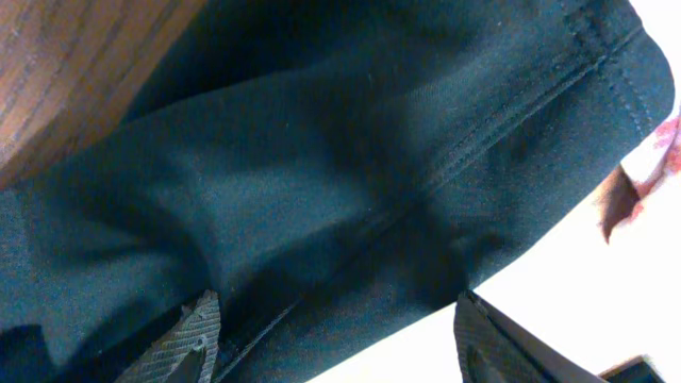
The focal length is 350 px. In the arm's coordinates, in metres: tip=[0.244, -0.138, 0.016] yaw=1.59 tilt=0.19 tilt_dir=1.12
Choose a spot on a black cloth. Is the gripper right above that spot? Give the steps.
Black cloth: pixel (363, 143)
Spot straight below the gripper: (328, 277)
Offset right in the image ≈ 0.011 m
Offset up in the image ≈ 0.042 m
Image right, in the arm's axes = (cos(yaw), sin(yaw)) = (cos(1.59), sin(1.59)) = (-0.019, 1.000)
Image up, in the arm's axes = (-sin(yaw), cos(yaw)) = (-1.000, -0.019)
Move = offset right × image right + offset up × image up = 0.011 × (-0.019, 1.000) + 0.042 × (-1.000, -0.019) = (-0.042, 0.010) m
Target = tip + move = (0.244, -0.138) + (-0.042, 0.010) = (0.202, -0.128) m
Distance to move = √((-0.042)² + 0.010²) = 0.043 m
Lined up (within 0.02 m)? 0.043 ≥ 0.02, so no
